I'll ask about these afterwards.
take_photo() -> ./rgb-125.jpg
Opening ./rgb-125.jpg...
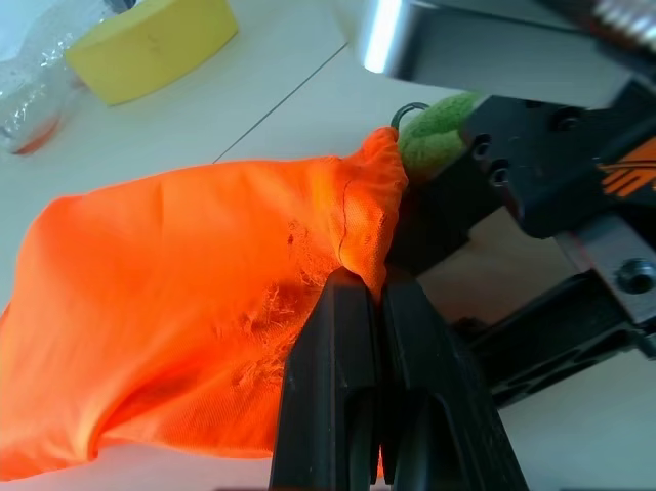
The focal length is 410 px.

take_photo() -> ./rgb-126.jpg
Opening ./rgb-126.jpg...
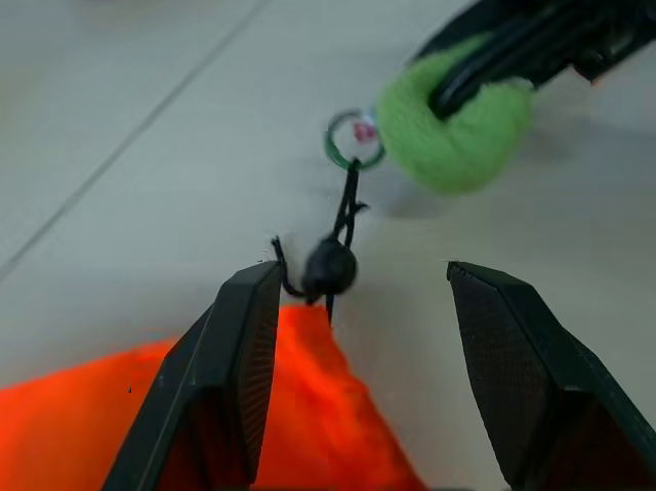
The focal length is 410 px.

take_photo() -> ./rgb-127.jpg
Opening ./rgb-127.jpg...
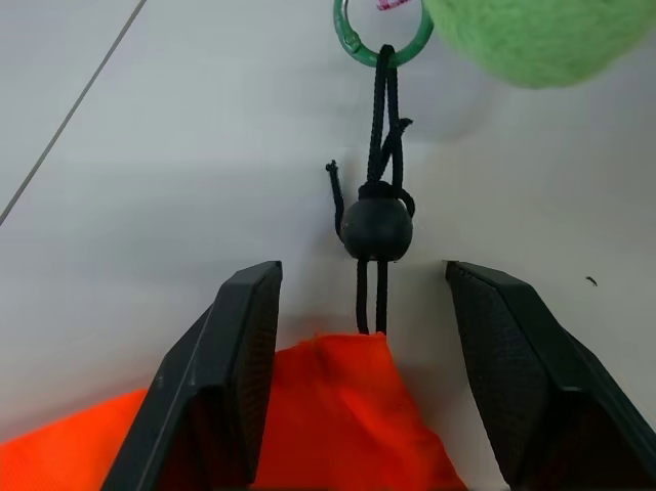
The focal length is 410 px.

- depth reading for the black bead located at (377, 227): 8.8 centimeters
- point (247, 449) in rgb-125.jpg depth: 10.2 centimeters
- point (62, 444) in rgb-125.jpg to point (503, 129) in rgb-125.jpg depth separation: 4.5 centimeters
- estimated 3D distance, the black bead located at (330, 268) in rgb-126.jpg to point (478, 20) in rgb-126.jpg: 10.1 centimeters
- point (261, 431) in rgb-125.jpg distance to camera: 10.2 centimeters
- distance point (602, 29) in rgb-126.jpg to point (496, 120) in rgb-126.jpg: 5.1 centimeters
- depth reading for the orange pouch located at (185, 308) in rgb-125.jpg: 12.7 centimeters
